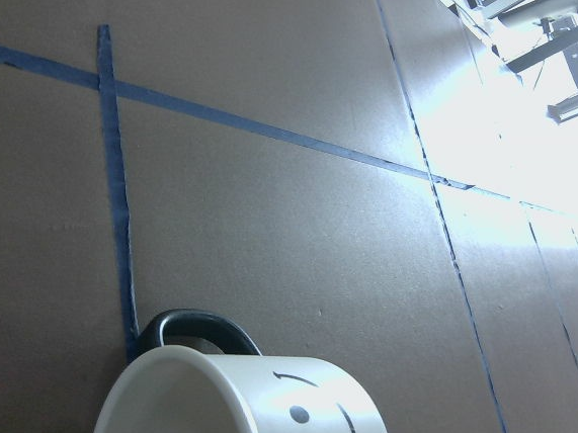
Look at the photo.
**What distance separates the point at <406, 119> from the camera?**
55.4 cm

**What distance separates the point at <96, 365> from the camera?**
20.3 cm

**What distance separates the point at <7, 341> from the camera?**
18.2 cm

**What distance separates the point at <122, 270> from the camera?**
22.5 cm

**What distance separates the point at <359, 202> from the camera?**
41.0 cm

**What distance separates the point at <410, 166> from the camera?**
51.7 cm

